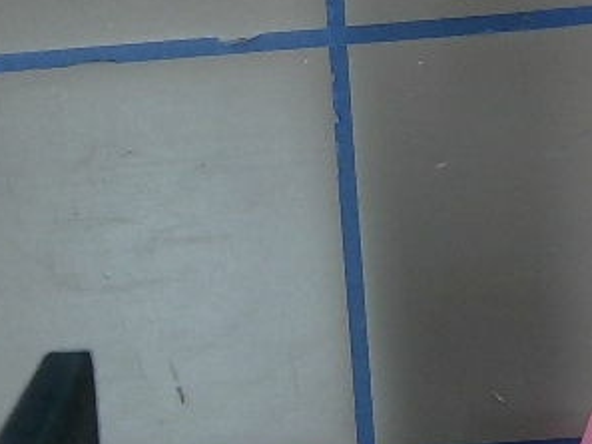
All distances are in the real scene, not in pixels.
Judging from the image, how far is point (457, 413) from point (521, 164)?
14.3 centimetres
Please tell me the depth of point (234, 52) as seen from the camera.
49.0 centimetres
30 centimetres: is point (457, 413) farther than that from the camera?
yes
What distance separates point (529, 349) from the camera?
51.6 centimetres
Along the viewing direction, how far away is point (521, 164)?
49.5 centimetres
Can you tell how far point (495, 253) is from the camera?
50.6 centimetres
